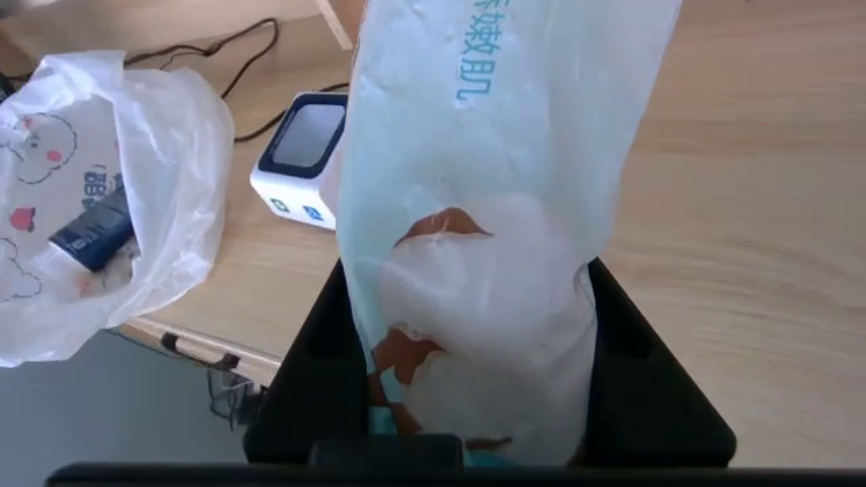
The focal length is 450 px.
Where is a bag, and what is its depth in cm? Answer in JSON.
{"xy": [133, 107], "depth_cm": 39.3}
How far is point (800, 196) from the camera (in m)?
0.283
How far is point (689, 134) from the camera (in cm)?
33.5
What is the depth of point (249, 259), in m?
0.432
